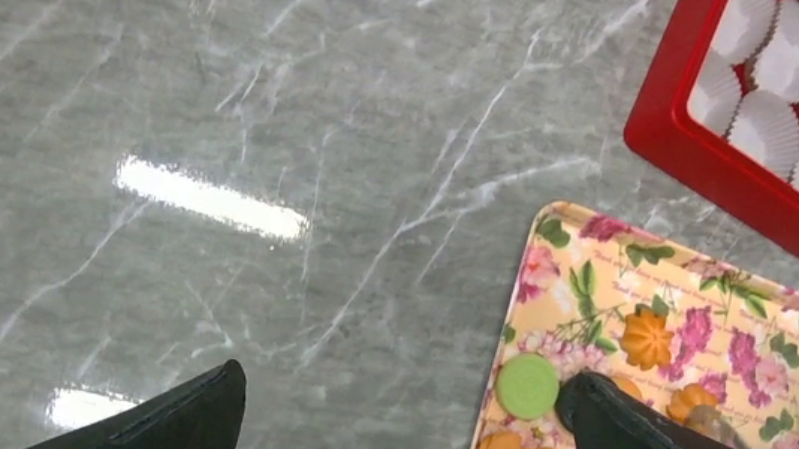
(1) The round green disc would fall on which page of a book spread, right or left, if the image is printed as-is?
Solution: Right.
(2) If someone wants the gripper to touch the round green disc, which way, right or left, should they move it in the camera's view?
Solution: Right.
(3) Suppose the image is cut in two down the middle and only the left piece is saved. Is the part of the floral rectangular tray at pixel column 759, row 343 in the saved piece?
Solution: No.
